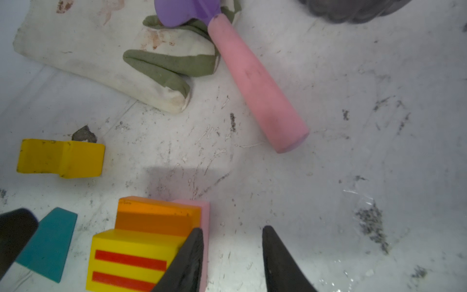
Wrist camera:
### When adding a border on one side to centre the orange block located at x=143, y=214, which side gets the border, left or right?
Left

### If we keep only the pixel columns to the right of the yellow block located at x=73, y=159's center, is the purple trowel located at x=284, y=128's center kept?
Yes

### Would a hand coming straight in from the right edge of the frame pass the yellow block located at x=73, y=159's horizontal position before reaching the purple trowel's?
No

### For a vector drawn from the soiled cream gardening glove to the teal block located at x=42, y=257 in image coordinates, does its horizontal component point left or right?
Left

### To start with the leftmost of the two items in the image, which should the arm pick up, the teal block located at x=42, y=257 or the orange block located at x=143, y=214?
The teal block

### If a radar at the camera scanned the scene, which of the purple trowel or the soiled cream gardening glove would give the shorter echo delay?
The purple trowel

